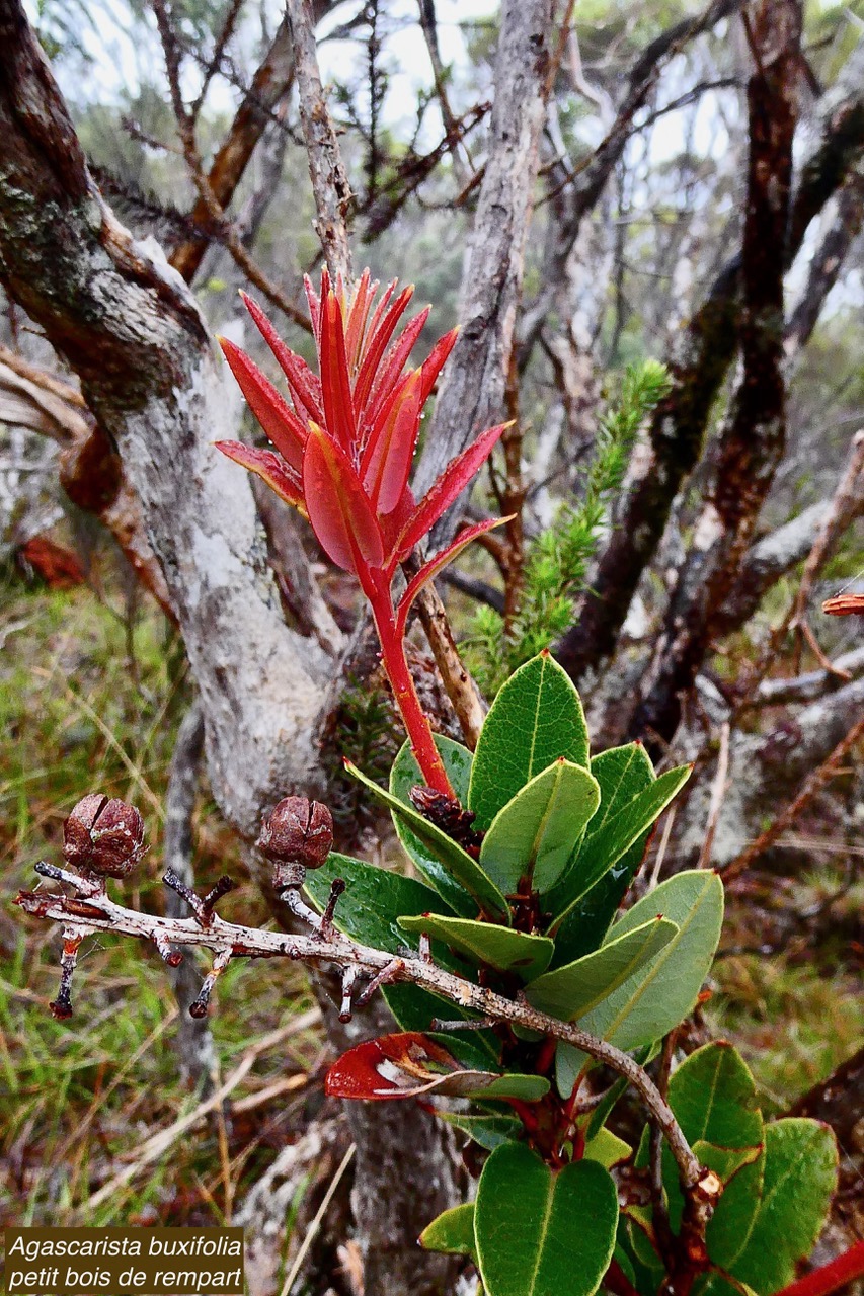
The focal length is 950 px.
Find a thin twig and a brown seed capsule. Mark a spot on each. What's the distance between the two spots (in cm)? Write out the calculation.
Thin twig: pixel (373, 973), depth ≈ 8.0 cm
Brown seed capsule: pixel (104, 836), depth ≈ 7.5 cm
Difference across the image ≈ 2.4 cm
Depth difference = 8.0 - 7.5 = 0.5 cm
Straight-line distance = sqrt(difference across the image^2 + depth difference^2) = sqrt(2.4^2 + 0.5^2) = 2.5 cm
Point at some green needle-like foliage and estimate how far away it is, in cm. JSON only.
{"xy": [567, 542], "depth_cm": 17.1}
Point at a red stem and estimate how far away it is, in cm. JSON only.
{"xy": [406, 689], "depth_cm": 9.6}
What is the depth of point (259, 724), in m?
0.164
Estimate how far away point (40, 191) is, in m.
0.144
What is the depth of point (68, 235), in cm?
14.8
